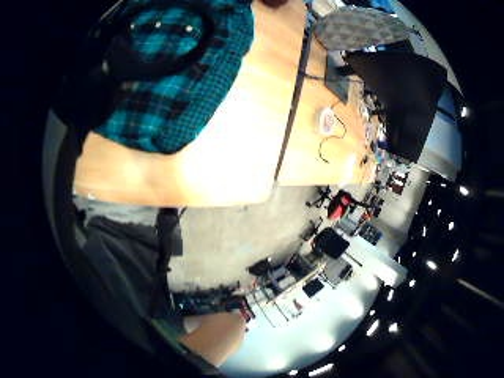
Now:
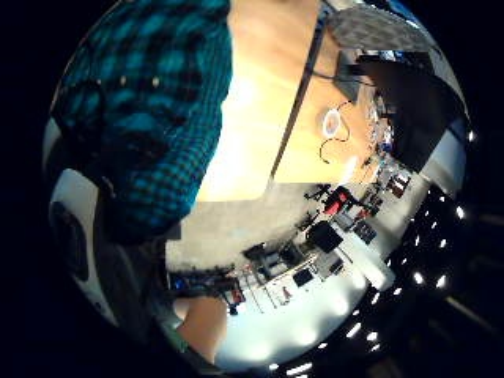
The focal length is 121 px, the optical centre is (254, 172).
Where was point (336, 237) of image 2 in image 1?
[342, 241]
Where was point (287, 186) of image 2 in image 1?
[287, 197]
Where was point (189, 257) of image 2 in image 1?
[192, 277]
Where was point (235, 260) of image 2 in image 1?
[240, 277]
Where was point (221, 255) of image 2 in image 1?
[225, 273]
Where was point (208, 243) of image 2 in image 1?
[211, 261]
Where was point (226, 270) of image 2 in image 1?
[231, 288]
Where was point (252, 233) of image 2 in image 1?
[256, 248]
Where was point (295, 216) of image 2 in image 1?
[298, 226]
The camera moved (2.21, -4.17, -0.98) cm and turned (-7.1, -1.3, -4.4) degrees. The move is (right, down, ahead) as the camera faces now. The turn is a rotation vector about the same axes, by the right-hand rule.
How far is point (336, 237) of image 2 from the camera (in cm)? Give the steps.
Match in image 1: (342, 241)
Lens distortion: too large to triangulate
Depth by eye ≈ 185.9 cm
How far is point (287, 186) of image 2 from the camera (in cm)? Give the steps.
Match in image 1: (287, 197)
Lens distortion: small
Corrected for the turn = (287, 197) rotated by (7.1, 1.3, 4.4) degrees = (288, 184)
Disparity in y = 184 - 186 = -2 px, too small to triangulate
Depth by eye ≈ 178.9 cm
